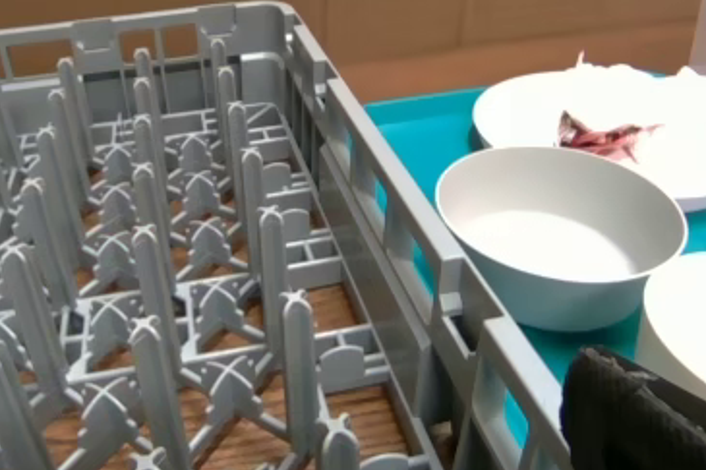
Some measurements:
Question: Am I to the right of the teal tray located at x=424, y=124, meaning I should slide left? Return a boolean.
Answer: False

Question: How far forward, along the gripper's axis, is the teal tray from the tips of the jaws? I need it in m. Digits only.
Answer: 0.393

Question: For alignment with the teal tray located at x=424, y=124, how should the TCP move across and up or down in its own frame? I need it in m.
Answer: 0.128 to the right; 0.133 down

